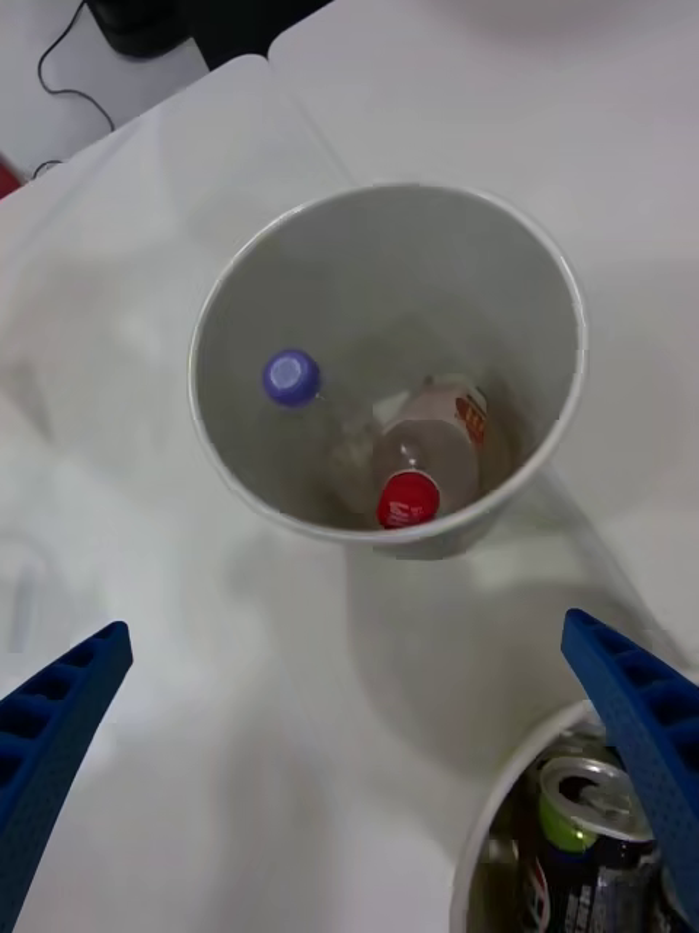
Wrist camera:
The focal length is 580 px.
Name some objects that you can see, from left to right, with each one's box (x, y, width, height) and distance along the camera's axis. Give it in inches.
white paper bucket: [189, 184, 398, 374]; 15.4 in
black soda can: [520, 757, 138, 176]; 9.2 in

